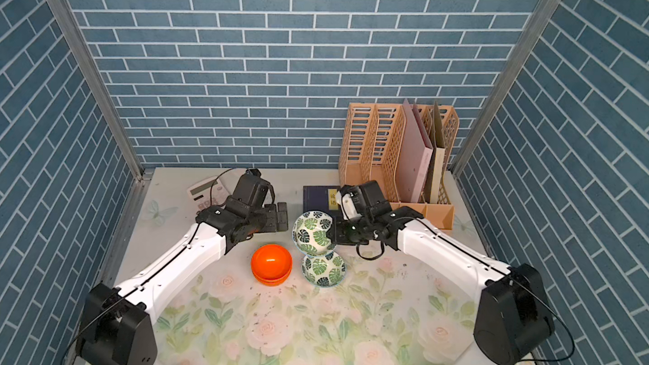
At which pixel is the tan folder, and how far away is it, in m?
(437, 175), 0.948 m
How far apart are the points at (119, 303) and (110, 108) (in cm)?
80.2
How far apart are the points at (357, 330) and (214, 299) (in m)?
0.394
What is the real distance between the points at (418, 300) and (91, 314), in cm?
80.1
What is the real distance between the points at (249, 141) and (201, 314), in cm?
58.9
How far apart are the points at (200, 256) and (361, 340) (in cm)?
53.3
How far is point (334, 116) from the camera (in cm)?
108.5
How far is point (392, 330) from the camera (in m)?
0.870
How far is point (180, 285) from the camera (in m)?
0.505
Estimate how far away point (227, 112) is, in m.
1.075
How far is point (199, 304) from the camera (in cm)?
91.4
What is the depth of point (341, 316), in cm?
89.3
